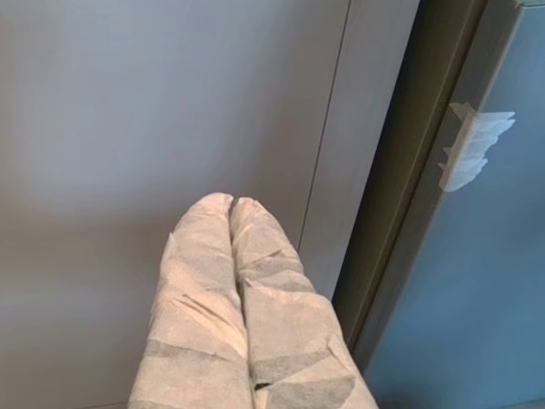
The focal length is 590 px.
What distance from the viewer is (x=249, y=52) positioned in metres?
0.551

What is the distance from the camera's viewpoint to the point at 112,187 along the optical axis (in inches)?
23.81

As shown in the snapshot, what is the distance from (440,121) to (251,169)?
7.67 inches

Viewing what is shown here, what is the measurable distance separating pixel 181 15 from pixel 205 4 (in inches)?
0.87

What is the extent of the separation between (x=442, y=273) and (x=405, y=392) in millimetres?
314

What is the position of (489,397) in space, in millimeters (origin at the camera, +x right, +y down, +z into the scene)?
(370, 338, 1086)

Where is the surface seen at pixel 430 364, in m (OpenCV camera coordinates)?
(0.229, 0.240, 0.920)

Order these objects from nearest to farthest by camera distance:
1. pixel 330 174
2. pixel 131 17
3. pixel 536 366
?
1. pixel 131 17
2. pixel 330 174
3. pixel 536 366

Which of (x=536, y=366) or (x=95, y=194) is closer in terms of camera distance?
(x=95, y=194)

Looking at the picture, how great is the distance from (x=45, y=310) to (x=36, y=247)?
0.387ft

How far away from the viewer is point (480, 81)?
56.2cm

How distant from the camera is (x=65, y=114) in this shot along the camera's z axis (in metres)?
0.529

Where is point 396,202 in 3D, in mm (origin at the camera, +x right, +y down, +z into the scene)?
(136, -1, 716)

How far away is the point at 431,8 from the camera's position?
60.9cm

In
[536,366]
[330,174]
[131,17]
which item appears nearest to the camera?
[131,17]

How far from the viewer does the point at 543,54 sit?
0.546 m

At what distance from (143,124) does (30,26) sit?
0.463 feet

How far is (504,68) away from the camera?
0.545m

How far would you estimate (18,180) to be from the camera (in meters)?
0.560

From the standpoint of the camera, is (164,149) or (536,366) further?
(536,366)

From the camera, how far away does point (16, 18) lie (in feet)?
1.489

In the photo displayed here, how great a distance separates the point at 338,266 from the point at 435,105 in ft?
0.909
